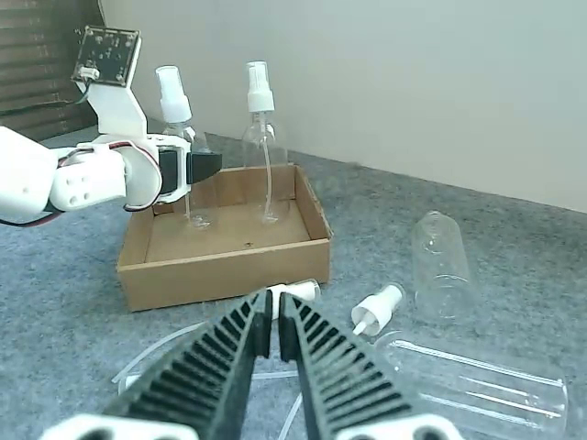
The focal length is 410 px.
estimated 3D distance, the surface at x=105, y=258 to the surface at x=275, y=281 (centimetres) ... 16
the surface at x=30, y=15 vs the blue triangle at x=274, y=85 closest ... no blue triangle in this image
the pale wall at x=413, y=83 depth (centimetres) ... 43
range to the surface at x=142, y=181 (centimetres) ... 28
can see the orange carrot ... N
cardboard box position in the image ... x=230, y=269
